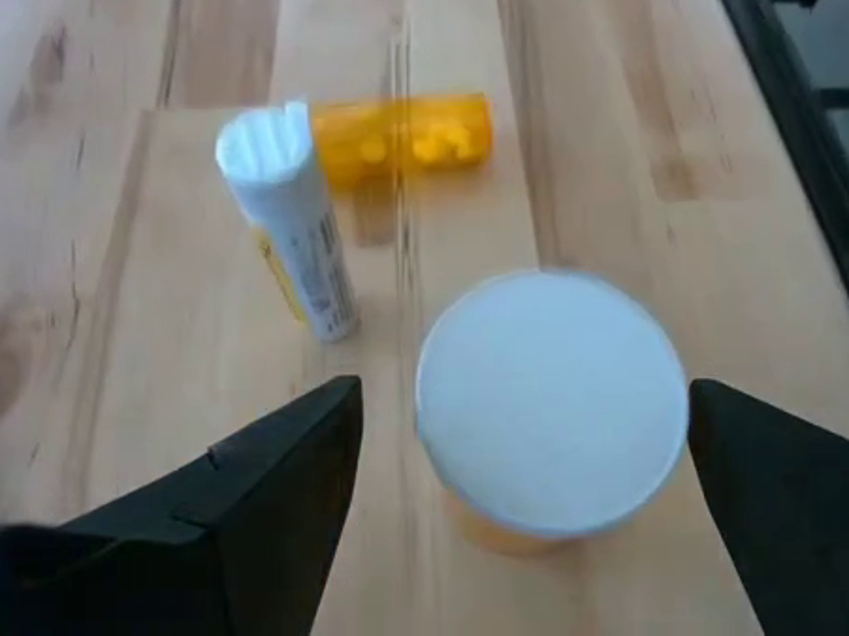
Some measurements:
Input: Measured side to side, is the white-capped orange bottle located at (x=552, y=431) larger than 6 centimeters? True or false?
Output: false
